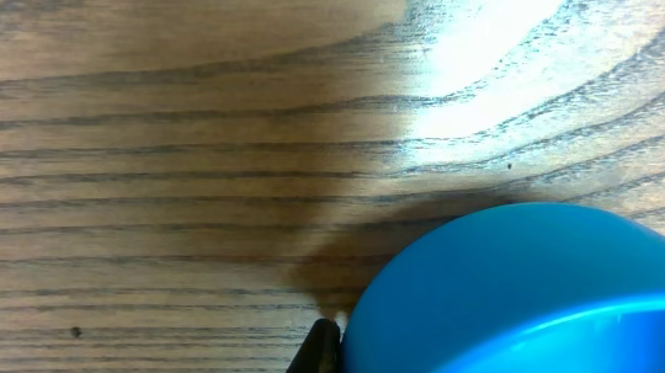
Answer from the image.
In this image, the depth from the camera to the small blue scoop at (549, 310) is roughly 5.2 centimetres.
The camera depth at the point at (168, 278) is 10.4 centimetres.
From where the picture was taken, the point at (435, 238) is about 8.4 centimetres away.
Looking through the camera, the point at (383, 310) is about 7.3 centimetres away.
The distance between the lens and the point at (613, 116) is 8.7 centimetres.
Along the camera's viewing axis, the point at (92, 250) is 10.3 centimetres out.
